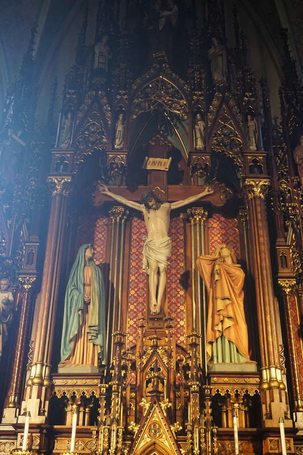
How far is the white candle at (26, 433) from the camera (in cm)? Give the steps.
Opposite edges: (28, 411), (24, 451)
Real size ≈ 42.0 cm
Size in the image = √((28 - 24)² + (451 - 411)²) = 40 px
Focal length ≈ 580 px
Distance = focal length · real size / size in the image = 580 · 42.0 / 40 = 609.0 cm
